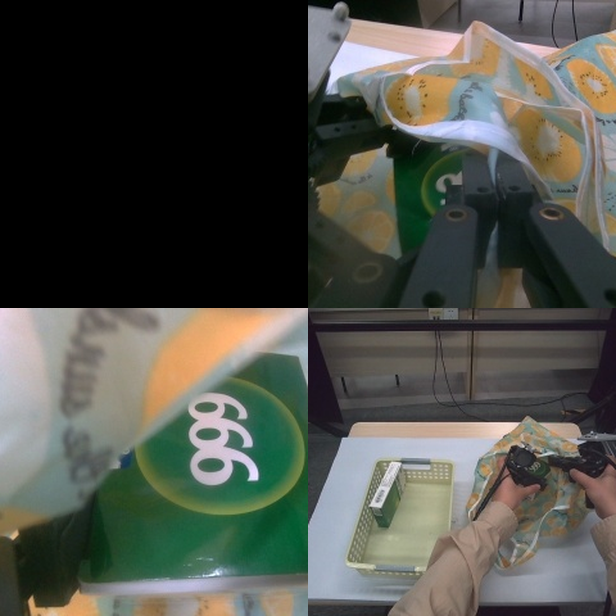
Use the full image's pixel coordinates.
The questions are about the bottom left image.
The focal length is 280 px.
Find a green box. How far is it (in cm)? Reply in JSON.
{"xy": [225, 501], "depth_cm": 7.8}
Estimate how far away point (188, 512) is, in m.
0.076
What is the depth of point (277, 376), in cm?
9.8
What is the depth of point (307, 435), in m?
0.088
